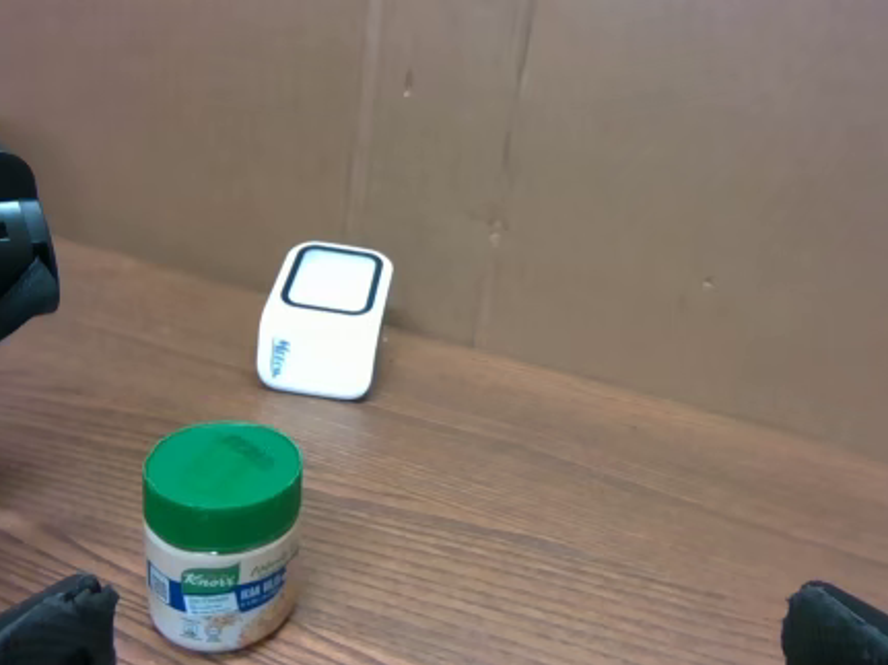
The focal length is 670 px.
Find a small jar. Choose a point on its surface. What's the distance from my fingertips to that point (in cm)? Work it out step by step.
Where the fingertips would meet: at (464, 612), depth ≈ 9.5 cm
Small jar: at (221, 491), depth ≈ 26.6 cm
Ahead = object depth − fingertip depth = 26.6 − 9.5 = 17.1 cm
Right of the fingertips ≈ -9.7 cm
Down from the fingertips ≈ 1.4 cm
Straight-line distance = √(ahead² + right² + down²) = √(17.1² + (-9.7)² + 1.4²) = 19.7 cm
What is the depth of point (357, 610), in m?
0.335
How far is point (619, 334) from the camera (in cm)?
61.8
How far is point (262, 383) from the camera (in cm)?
52.9
